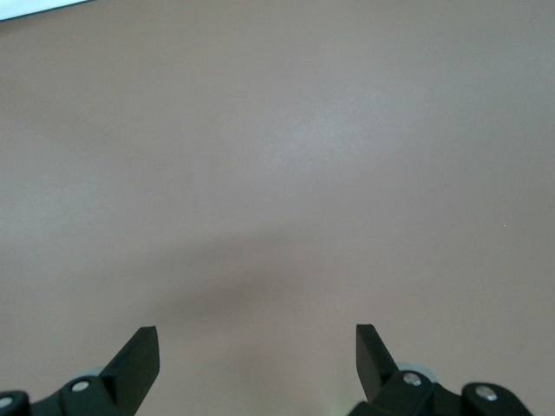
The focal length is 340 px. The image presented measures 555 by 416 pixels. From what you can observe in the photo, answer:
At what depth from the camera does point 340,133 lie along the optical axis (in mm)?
635

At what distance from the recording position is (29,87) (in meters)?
0.64

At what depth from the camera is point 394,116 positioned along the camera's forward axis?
630mm

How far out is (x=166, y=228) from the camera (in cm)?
66.0

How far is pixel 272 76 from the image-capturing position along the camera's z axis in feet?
2.05

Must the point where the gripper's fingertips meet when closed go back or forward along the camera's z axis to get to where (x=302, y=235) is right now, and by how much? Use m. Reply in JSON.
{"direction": "forward", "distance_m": 0.493}

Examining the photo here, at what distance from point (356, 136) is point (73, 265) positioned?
617mm

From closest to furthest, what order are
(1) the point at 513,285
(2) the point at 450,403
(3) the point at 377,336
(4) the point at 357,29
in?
(2) the point at 450,403
(3) the point at 377,336
(4) the point at 357,29
(1) the point at 513,285

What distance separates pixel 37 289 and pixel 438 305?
0.81 m

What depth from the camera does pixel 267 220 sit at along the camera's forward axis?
655 millimetres

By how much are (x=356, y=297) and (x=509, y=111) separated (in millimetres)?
457

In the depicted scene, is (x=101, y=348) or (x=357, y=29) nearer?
(x=357, y=29)

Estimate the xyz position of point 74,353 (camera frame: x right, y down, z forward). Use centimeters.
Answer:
(-42.7, 29.9, 69.1)

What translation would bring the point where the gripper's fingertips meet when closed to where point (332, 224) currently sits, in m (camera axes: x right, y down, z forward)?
(0.113, -0.030, 0.489)

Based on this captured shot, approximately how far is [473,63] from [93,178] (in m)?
0.76

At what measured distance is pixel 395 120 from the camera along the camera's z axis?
631 millimetres

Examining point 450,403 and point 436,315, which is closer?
point 450,403

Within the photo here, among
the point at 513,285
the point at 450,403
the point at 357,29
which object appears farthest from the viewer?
the point at 513,285

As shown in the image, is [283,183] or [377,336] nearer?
[377,336]

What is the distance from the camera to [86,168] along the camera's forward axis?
0.65 m

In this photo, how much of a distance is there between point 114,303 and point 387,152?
2.036ft

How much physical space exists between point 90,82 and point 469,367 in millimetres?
937

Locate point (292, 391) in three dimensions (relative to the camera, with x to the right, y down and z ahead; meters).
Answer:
(0.027, 0.377, 0.691)

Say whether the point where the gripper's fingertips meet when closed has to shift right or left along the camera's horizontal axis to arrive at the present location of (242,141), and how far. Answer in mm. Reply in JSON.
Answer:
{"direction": "left", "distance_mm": 60}

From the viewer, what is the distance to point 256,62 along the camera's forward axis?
0.62 meters

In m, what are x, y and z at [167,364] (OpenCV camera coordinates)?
(-0.231, 0.320, 0.688)

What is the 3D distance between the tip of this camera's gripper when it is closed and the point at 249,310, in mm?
533
